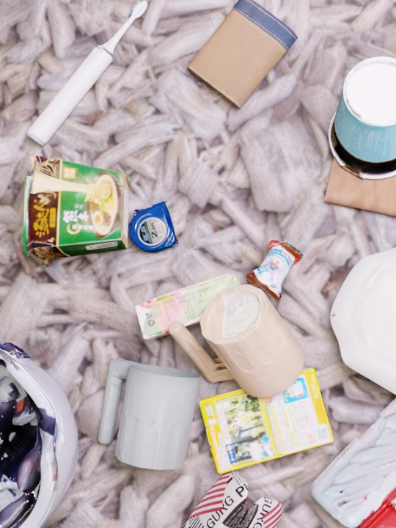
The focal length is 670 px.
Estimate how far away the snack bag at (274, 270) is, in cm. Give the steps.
Edges: (291, 245), (262, 289)
True size: about 6.1 cm
Size in pixels = sqrt((291 - 262)^2 + (289 - 245)^2) = 53 px
Depth = focal length * true size / size in pixels = 670 * 6.1 / 53 = 77.1 cm
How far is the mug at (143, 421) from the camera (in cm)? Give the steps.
Edges: (158, 366), (139, 468)
True size: about 11.9 cm
Size in pixels = sqrt((158 - 139)^2 + (468 - 366)^2) = 104 px
Depth = focal length * true size / size in pixels = 670 * 11.9 / 104 = 76.7 cm
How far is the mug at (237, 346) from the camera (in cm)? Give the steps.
Edges: (212, 298), (276, 395)
True size: about 12.8 cm
Size in pixels = sqrt((276 - 212)^2 + (395 - 298)^2) = 116 px
Depth = focal length * true size / size in pixels = 670 * 12.8 / 116 = 73.9 cm
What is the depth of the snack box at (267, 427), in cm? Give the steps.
Edges: (207, 437), (324, 404)
True size: about 14.1 cm
Size in pixels = sqrt((324 - 207)^2 + (437 - 404)^2) = 122 px
Depth = focal length * true size / size in pixels = 670 * 14.1 / 122 = 77.4 cm
